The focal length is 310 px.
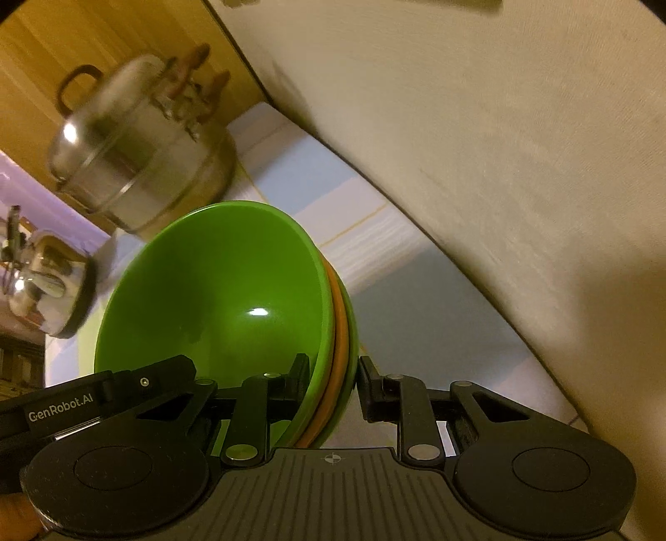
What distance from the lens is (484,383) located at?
23.2 cm

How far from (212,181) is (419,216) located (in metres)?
0.312

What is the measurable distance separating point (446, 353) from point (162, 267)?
23.1 cm

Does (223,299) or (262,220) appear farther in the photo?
(223,299)

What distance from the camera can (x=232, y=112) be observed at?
0.587 metres

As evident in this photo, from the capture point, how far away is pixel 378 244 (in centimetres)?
33.1

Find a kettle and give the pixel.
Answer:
(46, 287)

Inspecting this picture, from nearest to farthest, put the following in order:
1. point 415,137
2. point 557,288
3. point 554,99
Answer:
point 554,99, point 557,288, point 415,137

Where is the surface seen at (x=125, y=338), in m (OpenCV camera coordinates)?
(-0.119, 0.030, 0.150)

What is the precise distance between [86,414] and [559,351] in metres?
0.299

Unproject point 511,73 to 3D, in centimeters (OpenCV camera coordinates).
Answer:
(7.3, -8.6, 8.7)

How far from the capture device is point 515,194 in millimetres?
144

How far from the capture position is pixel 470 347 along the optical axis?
25.1 centimetres

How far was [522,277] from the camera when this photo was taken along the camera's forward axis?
0.190 metres

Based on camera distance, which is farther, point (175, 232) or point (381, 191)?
point (381, 191)

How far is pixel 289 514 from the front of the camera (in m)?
0.041

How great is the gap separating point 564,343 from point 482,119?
161 millimetres

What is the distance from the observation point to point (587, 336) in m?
0.142
